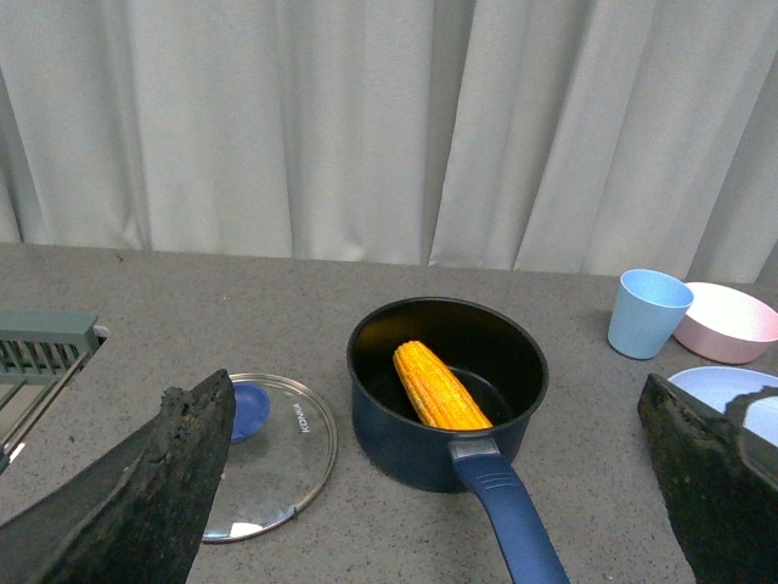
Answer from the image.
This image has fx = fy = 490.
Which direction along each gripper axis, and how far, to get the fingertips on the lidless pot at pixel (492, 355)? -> right 93 mm, down 221 mm, forward 308 mm
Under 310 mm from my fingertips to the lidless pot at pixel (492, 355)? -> no
